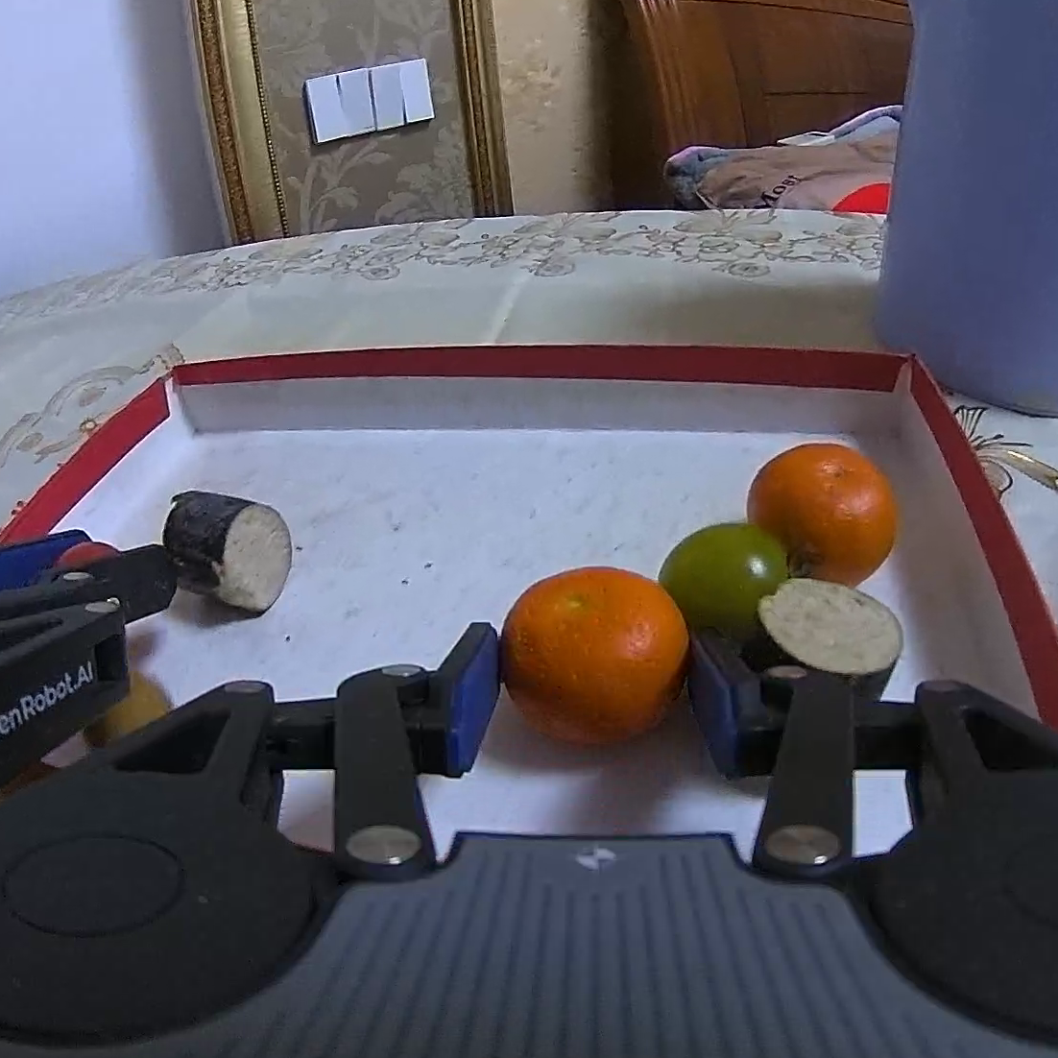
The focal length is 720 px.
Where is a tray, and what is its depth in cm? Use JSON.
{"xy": [429, 478], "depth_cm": 26.1}
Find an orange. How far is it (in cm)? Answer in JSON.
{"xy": [594, 643], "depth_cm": 13.0}
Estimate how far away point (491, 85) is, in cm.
93.9
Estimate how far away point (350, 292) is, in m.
0.44
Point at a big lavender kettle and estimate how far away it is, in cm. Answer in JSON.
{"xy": [1032, 240], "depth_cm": 25.2}
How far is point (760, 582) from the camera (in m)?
0.16
